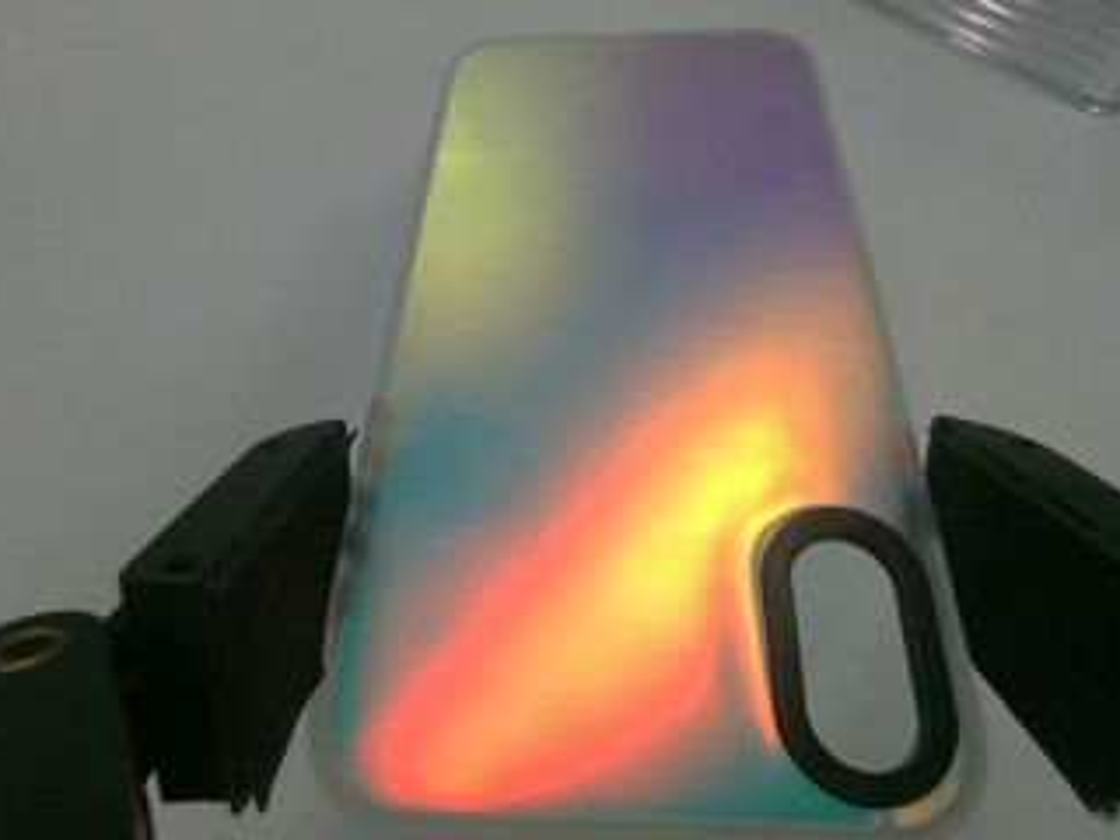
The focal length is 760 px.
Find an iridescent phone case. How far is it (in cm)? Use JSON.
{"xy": [638, 428], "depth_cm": 9.2}
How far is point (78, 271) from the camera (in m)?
0.202
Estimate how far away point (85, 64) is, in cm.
24.4
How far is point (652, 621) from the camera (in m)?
0.082
